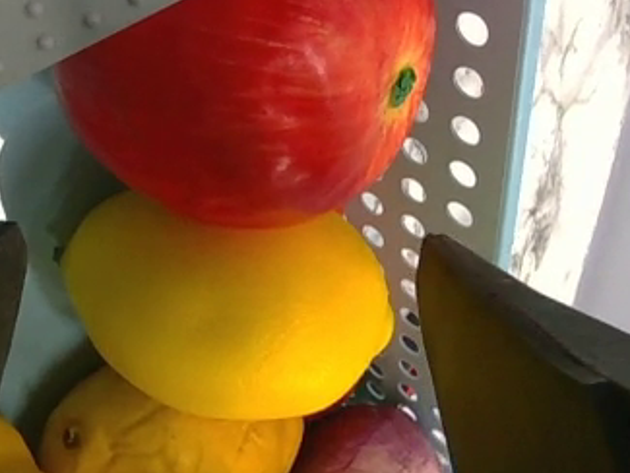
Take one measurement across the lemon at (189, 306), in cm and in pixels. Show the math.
True span ≈ 8.4 cm
Edges: (71, 294), (393, 328)
Span in the image = √((393 - 71)² + (328 - 294)²) = 324 px
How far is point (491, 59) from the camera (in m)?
0.15
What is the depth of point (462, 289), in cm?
11.7
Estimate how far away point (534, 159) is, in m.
0.41
